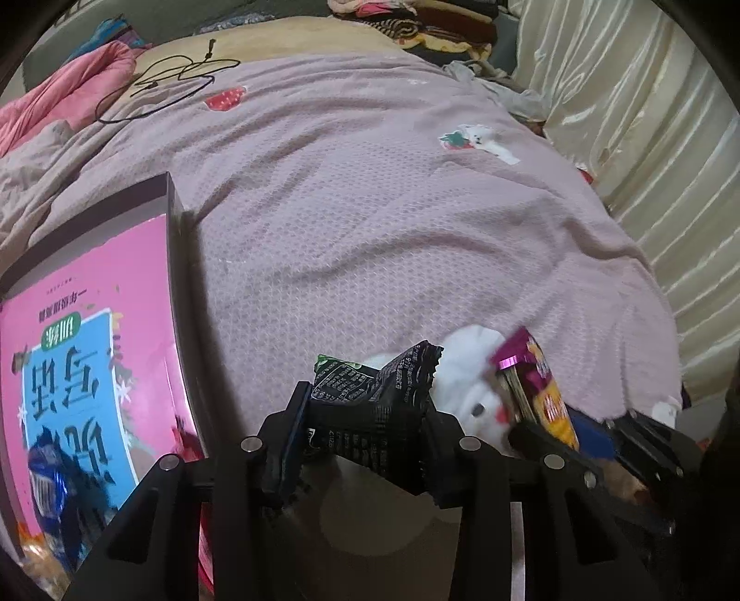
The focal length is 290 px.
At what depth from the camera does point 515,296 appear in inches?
6.50

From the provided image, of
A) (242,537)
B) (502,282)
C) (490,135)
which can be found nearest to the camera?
(242,537)

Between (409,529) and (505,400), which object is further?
(505,400)

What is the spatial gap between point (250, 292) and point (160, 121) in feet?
0.983

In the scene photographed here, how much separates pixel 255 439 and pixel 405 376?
5.2cm

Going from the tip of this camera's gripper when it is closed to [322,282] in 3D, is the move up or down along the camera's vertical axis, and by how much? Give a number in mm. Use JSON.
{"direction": "up", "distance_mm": 52}

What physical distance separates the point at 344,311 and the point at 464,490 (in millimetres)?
100

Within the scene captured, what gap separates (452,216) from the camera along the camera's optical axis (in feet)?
0.525

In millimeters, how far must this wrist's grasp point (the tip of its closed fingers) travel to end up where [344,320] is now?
35

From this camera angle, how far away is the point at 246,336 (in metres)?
0.134

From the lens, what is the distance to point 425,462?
0.082 m

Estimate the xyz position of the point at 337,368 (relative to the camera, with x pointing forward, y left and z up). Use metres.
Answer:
(0.111, 0.010, -0.021)

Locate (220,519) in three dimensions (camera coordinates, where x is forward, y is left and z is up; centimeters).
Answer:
(4.7, 3.3, -4.6)

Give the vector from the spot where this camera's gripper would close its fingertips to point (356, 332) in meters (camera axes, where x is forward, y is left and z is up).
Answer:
(0.007, 0.003, 0.027)

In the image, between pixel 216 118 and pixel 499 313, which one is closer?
pixel 499 313

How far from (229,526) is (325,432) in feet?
0.162

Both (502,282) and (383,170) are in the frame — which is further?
(383,170)

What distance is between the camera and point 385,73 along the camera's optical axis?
320 millimetres

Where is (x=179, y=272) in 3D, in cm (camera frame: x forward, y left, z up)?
(12.6, 9.7, 2.3)

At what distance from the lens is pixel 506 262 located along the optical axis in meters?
0.167

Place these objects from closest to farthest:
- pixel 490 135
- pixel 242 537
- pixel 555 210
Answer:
pixel 242 537 → pixel 555 210 → pixel 490 135

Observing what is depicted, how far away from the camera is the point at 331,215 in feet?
0.555

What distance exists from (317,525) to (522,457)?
0.103 m

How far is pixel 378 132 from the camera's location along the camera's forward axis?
22.3cm

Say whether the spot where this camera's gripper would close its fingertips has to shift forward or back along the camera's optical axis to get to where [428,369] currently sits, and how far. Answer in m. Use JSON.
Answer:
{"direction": "back", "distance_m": 0.035}

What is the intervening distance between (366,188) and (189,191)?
0.131 metres

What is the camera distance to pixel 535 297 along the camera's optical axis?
171mm
